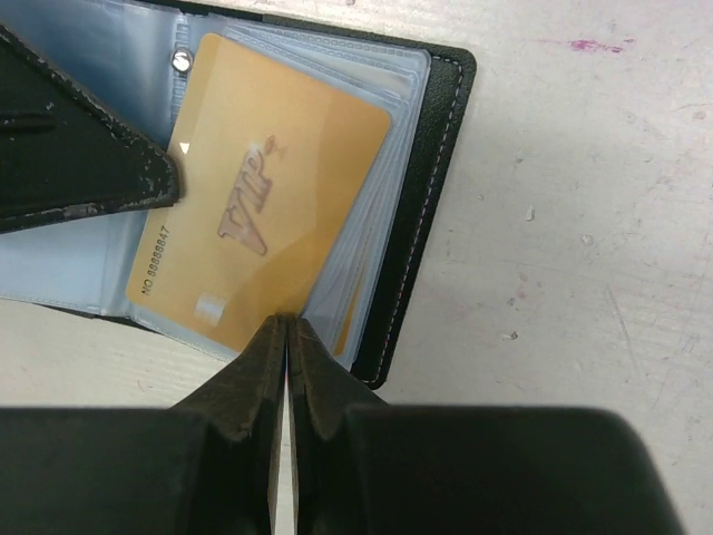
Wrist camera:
> Toward the card holder near <60, 264>, does the gold card need to move up or down in the image?
Down
> Does the gold card have a width below 8.4 centimetres? Yes or no?
Yes
> Answer right or left: where is the card holder near <60, 264> relative to the gold card in the photo?
Left
